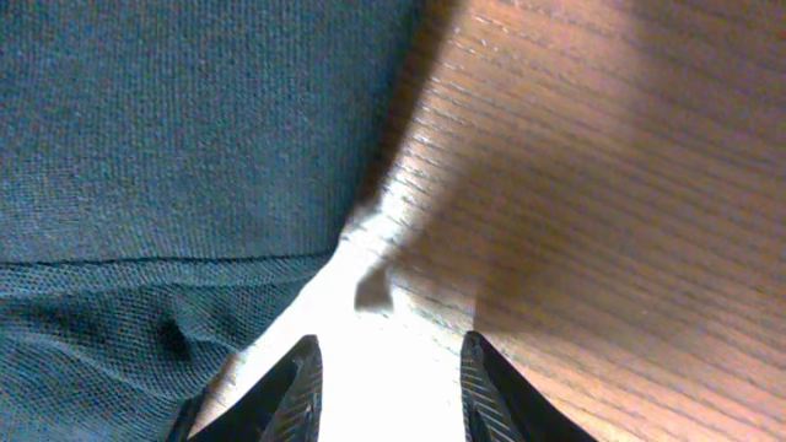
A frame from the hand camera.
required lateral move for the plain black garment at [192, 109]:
Left.
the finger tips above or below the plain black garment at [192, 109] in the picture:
Below.
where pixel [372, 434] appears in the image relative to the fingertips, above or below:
Below.
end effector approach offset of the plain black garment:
1.0cm.
